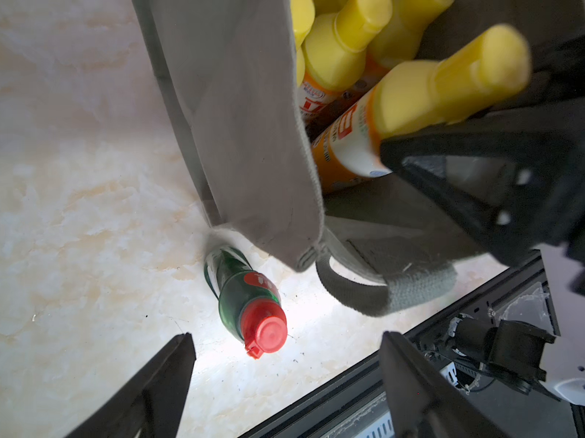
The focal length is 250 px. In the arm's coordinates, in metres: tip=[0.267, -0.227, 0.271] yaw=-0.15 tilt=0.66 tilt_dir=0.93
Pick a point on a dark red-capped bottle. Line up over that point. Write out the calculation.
Dark red-capped bottle: at (248, 303)
Spot straight below the gripper: (245, 300)
Gap right in the image ≈ 0.002 m
Gap up in the image ≈ -0.002 m
Image right, in the arm's axes = (cos(yaw), sin(yaw)) = (cos(-0.15), sin(-0.15)) = (0.989, -0.149)
Image up, in the arm's axes = (-sin(yaw), cos(yaw)) = (0.149, 0.989)
Move = gap right × image right + gap up × image up = 0.002 × (0.989, -0.149) + (-0.002) × (0.149, 0.989) = (0.002, -0.002) m
Goal = tip + move = (0.267, -0.227) + (0.002, -0.002) = (0.269, -0.229) m
Length of the move = √(0.002² + (-0.002)²) = 0.003 m
Lined up to begin with (within 0.02 m)? 0.003 < 0.02, so yes
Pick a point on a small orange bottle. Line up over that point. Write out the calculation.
Small orange bottle: at (436, 83)
Spot straight below the gripper: (245, 300)
Gap right in the image ≈ 0.075 m
Gap up in the image ≈ 0.110 m
Image right, in the arm's axes = (cos(yaw), sin(yaw)) = (cos(-0.15), sin(-0.15)) = (0.989, -0.149)
Image up, in the arm's axes = (-sin(yaw), cos(yaw)) = (0.149, 0.989)
Move = gap right × image right + gap up × image up = 0.075 × (0.989, -0.149) + 0.110 × (0.149, 0.989) = (0.091, 0.098) m
Goal = tip + move = (0.267, -0.227) + (0.091, 0.098) = (0.358, -0.129) m
Length of the move = √(0.091² + 0.098²) = 0.134 m
Lined up to begin with (within 0.02 m)? 0.134 ≥ 0.02, so no
